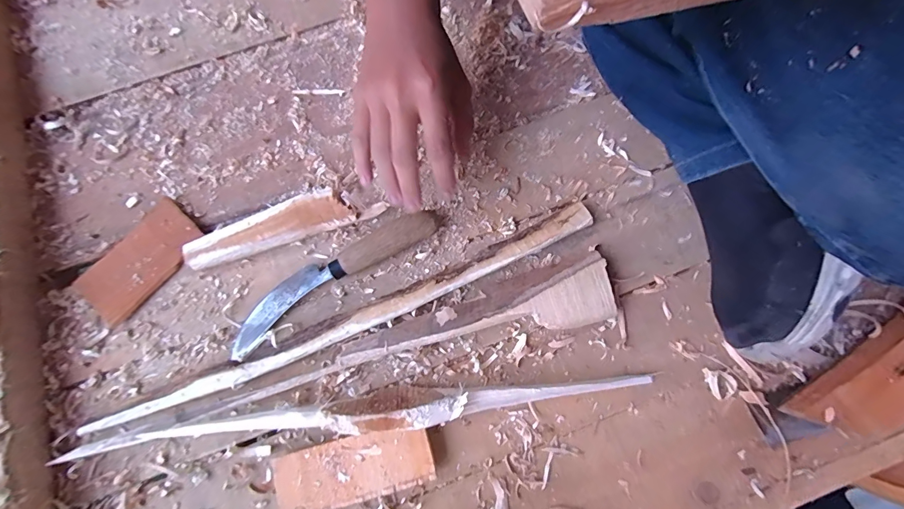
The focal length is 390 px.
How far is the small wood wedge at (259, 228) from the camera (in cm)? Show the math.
Edges: (182, 257), (345, 203)
True size parallel to the image plane ~ 15.0 cm
Apparent size = sqrt((345 - 182)**2 + (257 - 203)**2) = 172 px
Depth = focal length * true size / apparent size = 390 * 15.0 / 172 = 34.0 cm
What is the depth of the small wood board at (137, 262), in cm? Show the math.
Edges: (92, 307), (189, 216)
True size parallel to the image plane ~ 11.7 cm
Apparent size = sqrt((189 - 92)**2 + (307 - 216)**2) = 133 px
Depth = focal length * true size / apparent size = 390 * 11.7 / 133 = 34.3 cm
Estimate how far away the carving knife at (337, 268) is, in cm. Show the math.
Edges: (230, 349), (437, 213)
True size parallel to the image plane ~ 21.1 cm
Apparent size = sqrt((437 - 230)**2 + (349 - 213)**2) = 248 px
Depth = focal length * true size / apparent size = 390 * 21.1 / 248 = 33.2 cm
